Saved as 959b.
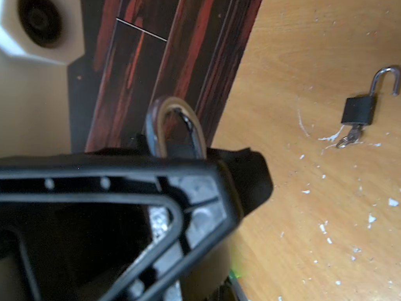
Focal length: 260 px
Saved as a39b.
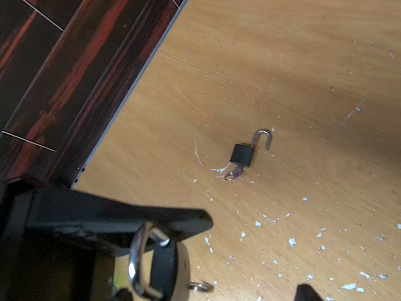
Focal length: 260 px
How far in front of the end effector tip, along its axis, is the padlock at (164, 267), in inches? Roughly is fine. 1
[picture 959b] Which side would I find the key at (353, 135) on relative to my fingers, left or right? right
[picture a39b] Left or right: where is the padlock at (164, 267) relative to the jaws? left
